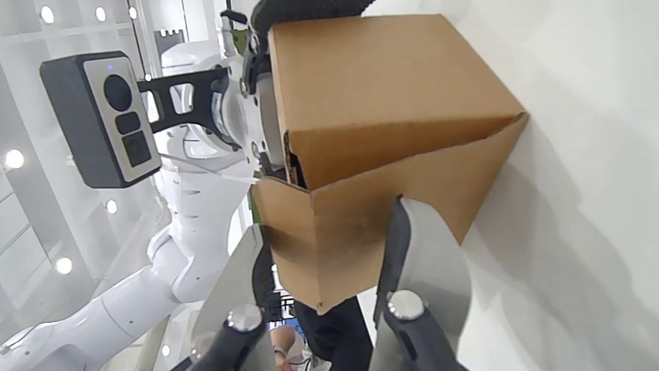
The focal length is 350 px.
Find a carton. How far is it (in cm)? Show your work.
Location: (387, 107)
Edge pixels: (286, 168), (507, 156)
Apparent size = √((507 - 286)² + (168 - 156)²) = 221 px
Real size ≈ 7.4 cm
Distance from the camera = focal length · real size / apparent size = 350 · 7.4 / 221 = 11.7 cm
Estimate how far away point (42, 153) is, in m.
4.155
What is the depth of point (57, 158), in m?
4.370
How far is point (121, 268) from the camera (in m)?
5.416
